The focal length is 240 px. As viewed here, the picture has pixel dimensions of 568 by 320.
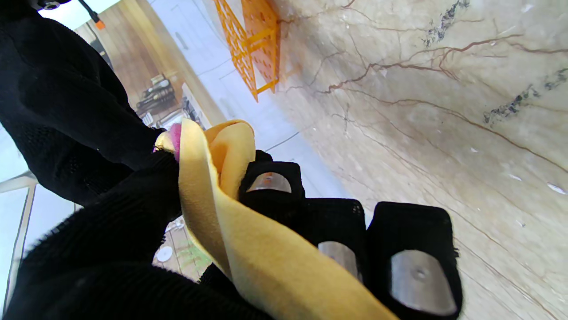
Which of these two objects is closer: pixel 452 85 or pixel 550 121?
pixel 550 121

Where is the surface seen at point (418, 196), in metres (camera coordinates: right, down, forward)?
(0.143, 0.028, 0.245)

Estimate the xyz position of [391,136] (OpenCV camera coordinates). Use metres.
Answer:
(0.107, -0.030, 0.229)

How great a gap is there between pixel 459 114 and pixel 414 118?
4.0 cm

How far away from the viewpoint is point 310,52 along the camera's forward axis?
28.5cm

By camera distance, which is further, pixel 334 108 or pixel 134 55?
pixel 134 55

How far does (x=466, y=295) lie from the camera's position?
26.5cm

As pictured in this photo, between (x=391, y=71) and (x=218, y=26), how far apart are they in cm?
75.1

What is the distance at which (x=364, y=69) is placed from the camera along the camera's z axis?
0.690 feet

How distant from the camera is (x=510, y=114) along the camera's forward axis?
0.401 feet

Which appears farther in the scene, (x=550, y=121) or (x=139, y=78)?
(x=139, y=78)

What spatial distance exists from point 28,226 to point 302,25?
735 mm

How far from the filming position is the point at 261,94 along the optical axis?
0.617 m

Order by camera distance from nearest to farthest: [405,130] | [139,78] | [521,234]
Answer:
[521,234]
[405,130]
[139,78]

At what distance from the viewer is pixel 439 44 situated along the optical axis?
0.448 feet

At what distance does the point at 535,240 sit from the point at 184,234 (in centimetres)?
49.8

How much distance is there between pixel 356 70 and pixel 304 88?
0.150 metres

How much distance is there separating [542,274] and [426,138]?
11.6 centimetres

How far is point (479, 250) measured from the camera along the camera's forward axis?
0.204m

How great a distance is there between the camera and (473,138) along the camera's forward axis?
0.493ft

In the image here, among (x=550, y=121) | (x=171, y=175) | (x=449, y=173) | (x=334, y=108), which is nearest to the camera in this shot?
(x=171, y=175)

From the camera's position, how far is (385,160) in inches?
10.46

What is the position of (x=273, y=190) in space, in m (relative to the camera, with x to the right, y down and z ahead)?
(-0.001, 0.007, 0.078)
